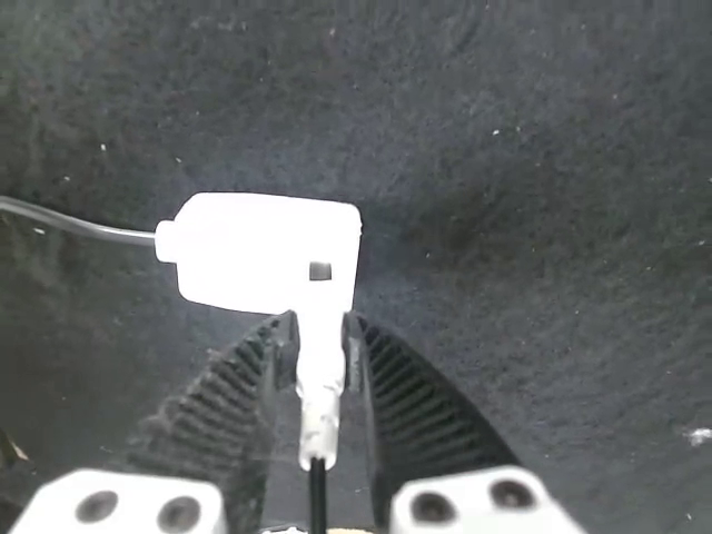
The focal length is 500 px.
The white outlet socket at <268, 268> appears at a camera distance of 14.0 centimeters.
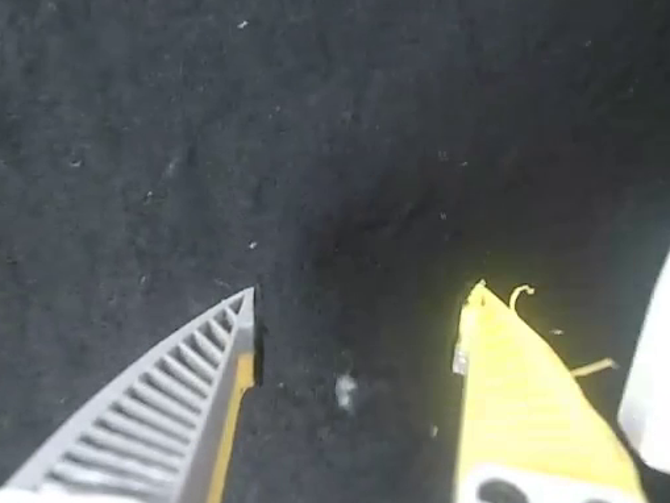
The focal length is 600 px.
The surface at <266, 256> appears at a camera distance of 14.2 centimeters.
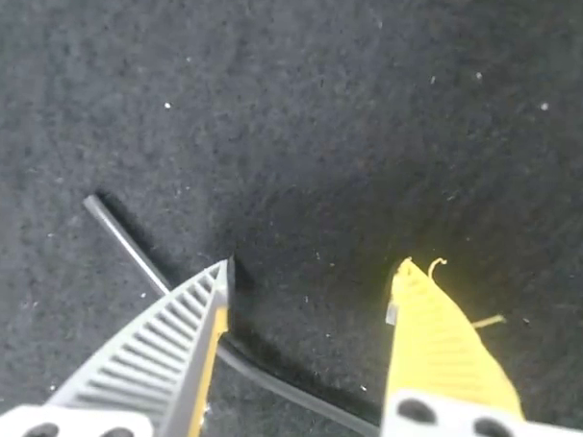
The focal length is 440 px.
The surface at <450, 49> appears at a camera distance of 10.2 centimeters.
